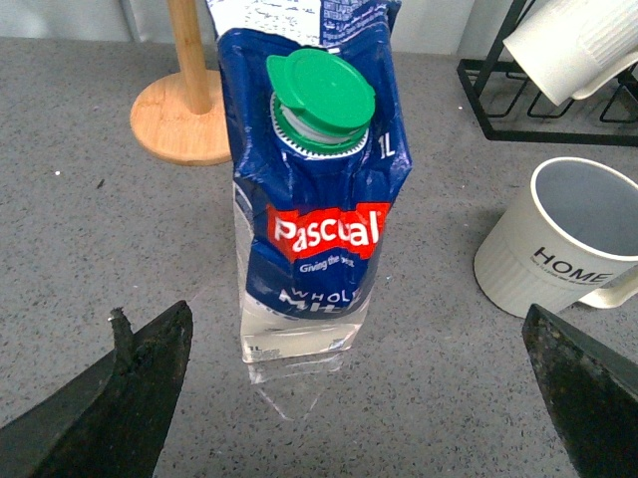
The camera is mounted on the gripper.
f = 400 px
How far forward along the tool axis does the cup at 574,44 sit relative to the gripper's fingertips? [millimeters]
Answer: 297
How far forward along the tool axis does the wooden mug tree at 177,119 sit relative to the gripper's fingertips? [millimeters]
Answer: 305
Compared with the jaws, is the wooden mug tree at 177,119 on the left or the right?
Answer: left
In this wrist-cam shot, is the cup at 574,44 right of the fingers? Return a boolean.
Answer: True
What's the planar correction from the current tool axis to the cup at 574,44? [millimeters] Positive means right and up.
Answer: 209, 47
